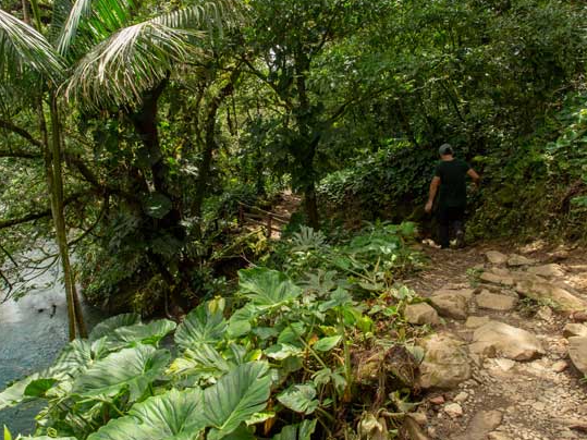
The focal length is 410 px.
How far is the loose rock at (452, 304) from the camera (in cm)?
276.6
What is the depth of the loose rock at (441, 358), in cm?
205.7
